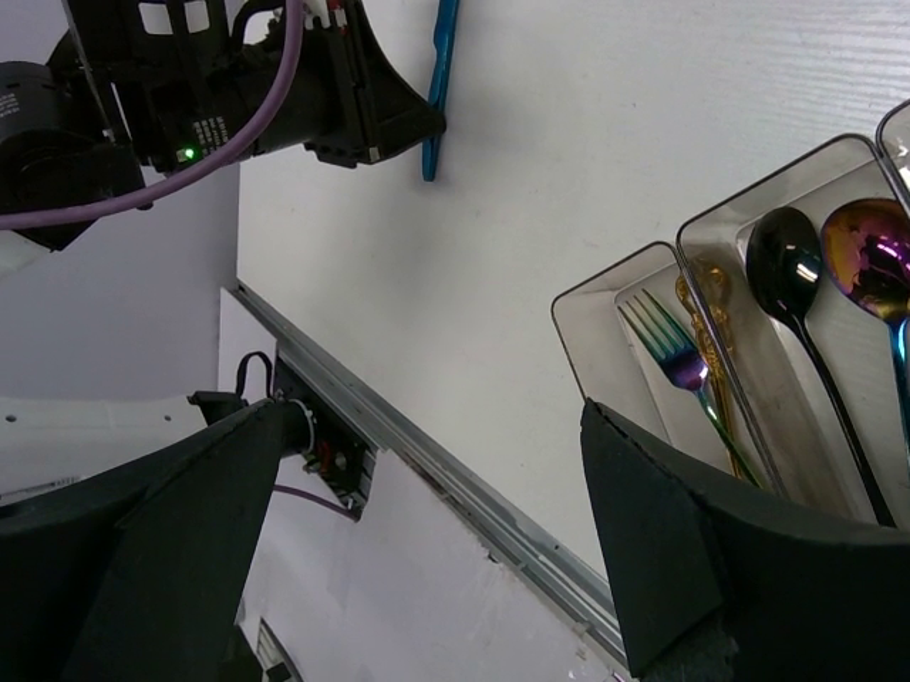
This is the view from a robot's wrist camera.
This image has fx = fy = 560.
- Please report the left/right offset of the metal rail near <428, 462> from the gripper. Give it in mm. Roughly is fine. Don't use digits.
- Left: twenty millimetres
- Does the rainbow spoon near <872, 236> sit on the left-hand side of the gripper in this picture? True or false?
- False
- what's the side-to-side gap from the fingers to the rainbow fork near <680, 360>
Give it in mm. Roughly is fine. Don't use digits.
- Right: one hundred thirty-one millimetres
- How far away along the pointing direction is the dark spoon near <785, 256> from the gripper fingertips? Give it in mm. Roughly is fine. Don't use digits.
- One hundred nineteen millimetres
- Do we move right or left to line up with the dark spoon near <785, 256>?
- Right
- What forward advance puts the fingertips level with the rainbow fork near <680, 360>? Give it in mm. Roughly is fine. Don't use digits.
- One hundred eleven millimetres
